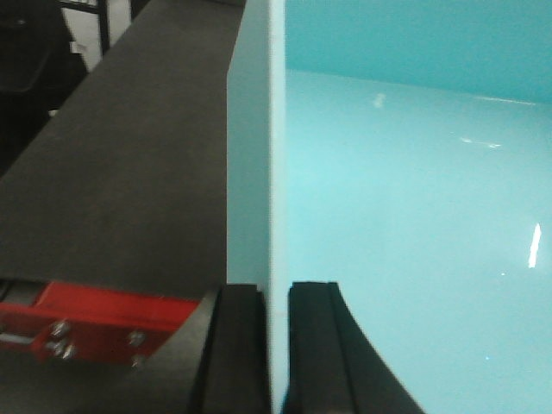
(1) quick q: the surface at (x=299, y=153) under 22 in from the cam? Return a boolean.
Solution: true
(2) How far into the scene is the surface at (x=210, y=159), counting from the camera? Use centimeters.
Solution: around 74.4 cm
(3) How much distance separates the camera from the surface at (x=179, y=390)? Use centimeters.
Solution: around 7.4 cm
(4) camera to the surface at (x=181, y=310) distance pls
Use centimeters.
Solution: around 46.3 cm
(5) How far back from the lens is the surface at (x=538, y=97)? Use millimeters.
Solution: around 272 mm
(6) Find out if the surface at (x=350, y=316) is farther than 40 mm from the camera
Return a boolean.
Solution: true
